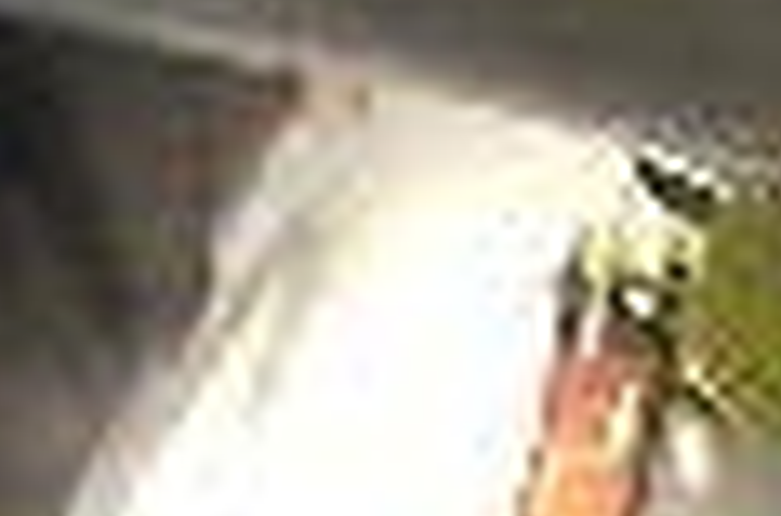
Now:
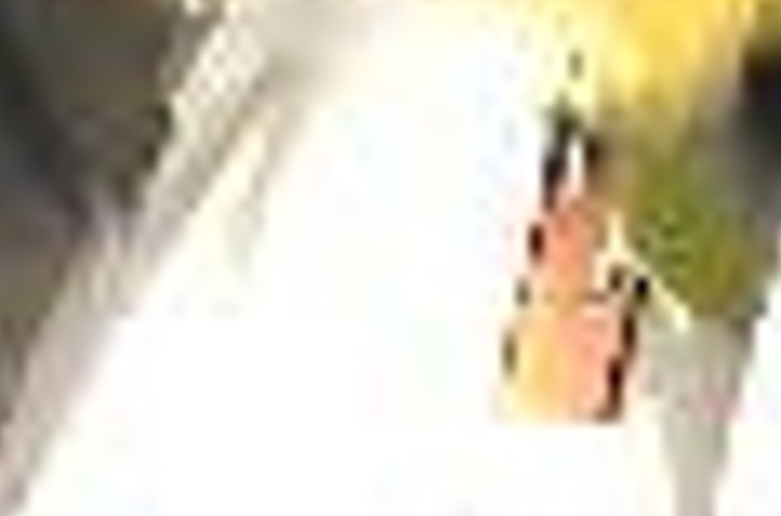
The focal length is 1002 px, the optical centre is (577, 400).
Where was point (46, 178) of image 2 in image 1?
[100, 312]
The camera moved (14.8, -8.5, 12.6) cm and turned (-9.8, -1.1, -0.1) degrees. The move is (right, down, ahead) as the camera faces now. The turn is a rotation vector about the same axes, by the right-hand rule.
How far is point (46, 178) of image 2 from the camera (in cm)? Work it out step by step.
In image 1: (100, 312)
Lens distortion: too large to triangulate
Estimated depth ≈ 266.2 cm
